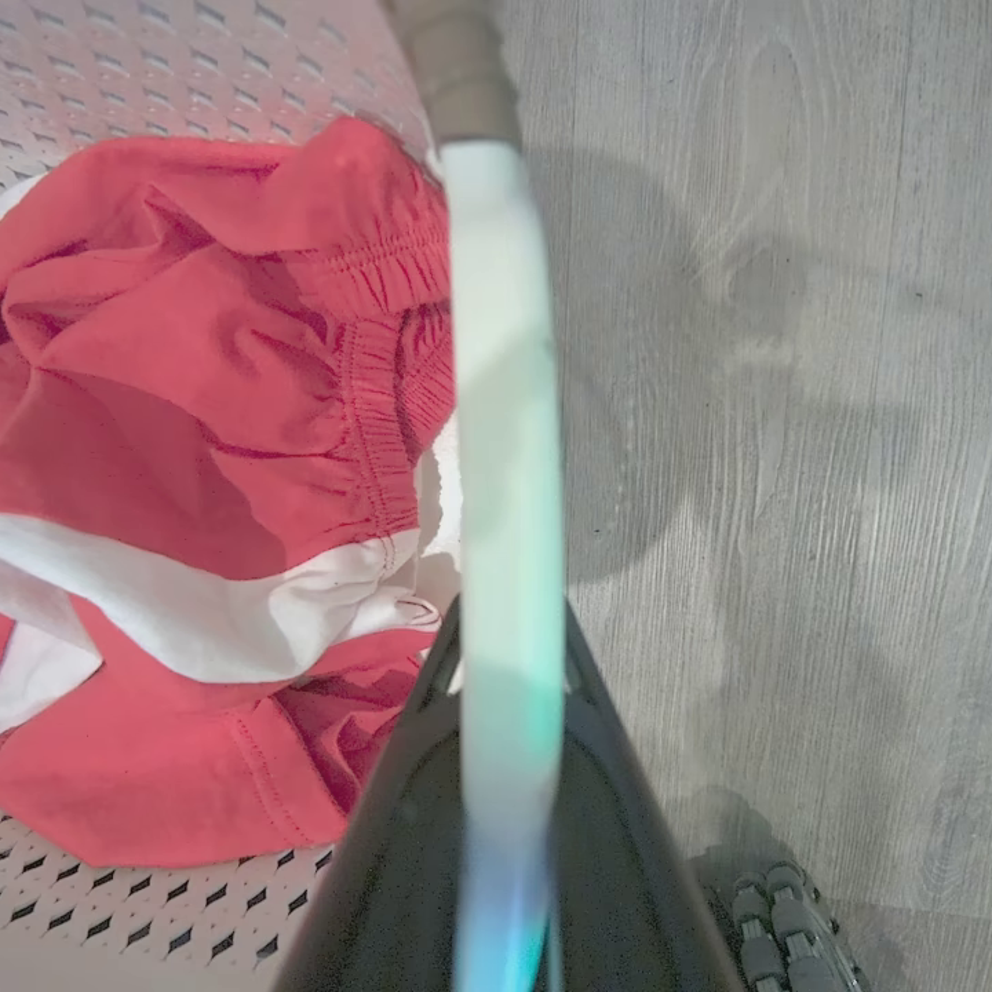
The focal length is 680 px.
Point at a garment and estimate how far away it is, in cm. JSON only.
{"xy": [164, 390], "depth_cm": 16.4}
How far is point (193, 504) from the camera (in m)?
0.165
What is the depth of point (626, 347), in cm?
42.4
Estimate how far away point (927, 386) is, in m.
0.390
